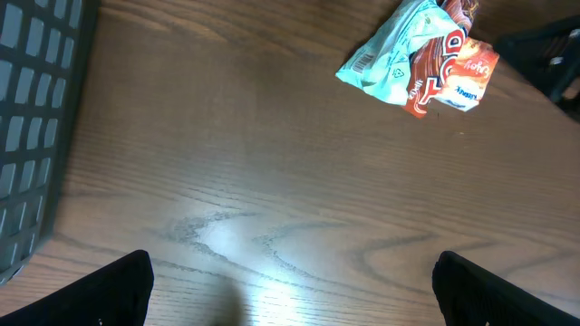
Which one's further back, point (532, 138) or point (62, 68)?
point (532, 138)
